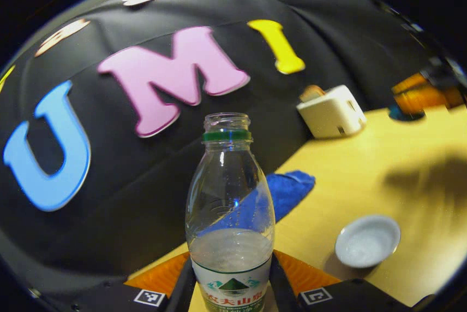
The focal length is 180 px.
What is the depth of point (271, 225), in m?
0.097
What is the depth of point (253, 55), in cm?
41.6
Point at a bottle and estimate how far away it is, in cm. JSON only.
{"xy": [230, 216], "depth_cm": 8.8}
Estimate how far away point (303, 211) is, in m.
0.299
